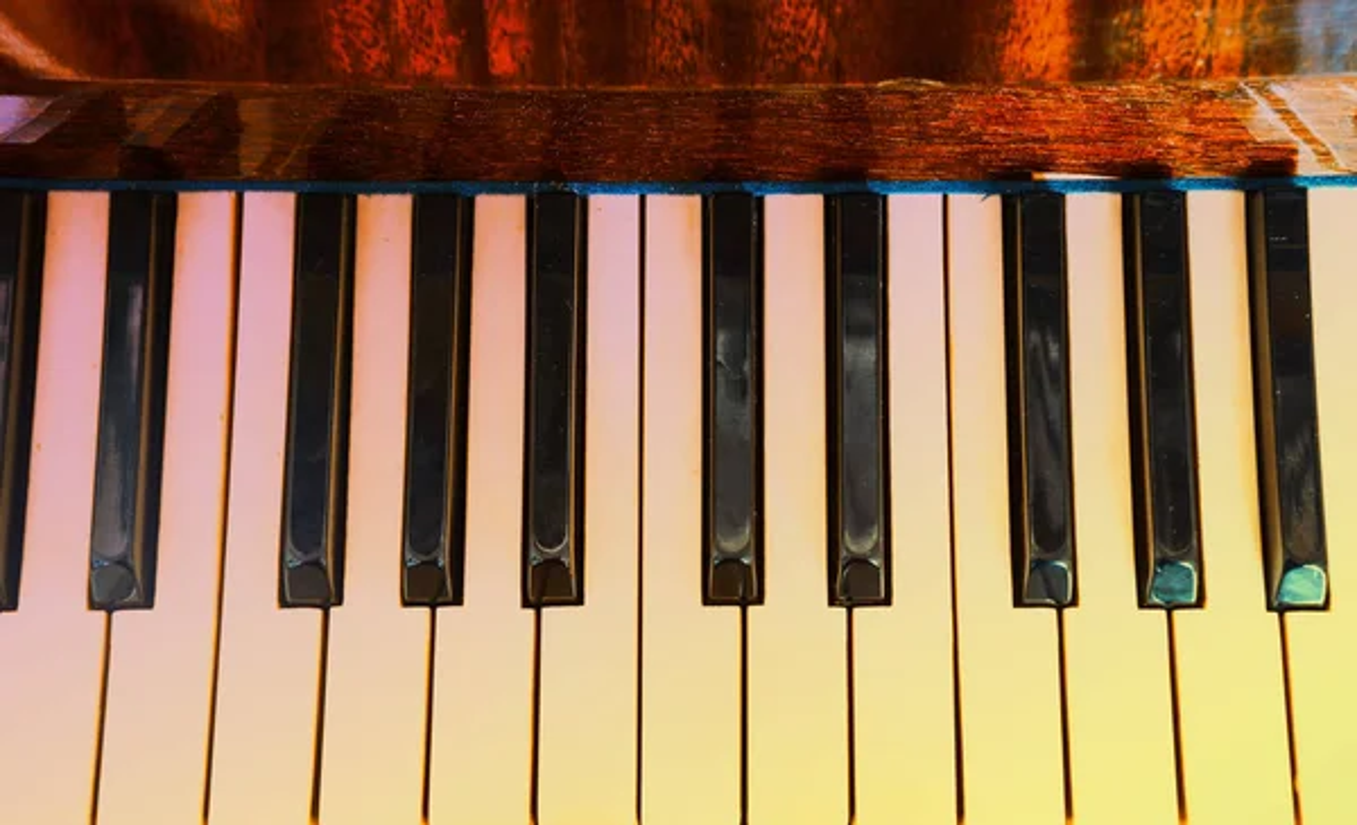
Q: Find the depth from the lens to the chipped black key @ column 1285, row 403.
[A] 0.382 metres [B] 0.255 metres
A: A
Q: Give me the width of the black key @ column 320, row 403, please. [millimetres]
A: 13 millimetres
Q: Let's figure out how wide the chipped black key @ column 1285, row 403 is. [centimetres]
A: 1.2 centimetres
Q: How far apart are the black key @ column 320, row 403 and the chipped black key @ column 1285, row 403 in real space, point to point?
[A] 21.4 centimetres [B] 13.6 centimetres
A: A
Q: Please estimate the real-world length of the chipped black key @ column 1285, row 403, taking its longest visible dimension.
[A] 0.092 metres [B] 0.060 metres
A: A
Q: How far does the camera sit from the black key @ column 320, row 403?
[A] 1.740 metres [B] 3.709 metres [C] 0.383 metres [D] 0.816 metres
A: C
